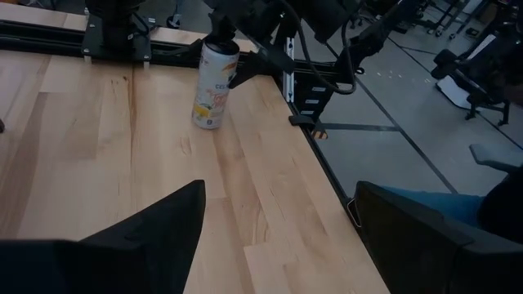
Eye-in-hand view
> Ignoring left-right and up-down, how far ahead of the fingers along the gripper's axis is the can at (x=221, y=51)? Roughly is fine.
around 33 cm
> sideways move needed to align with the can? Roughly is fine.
left: 8 cm
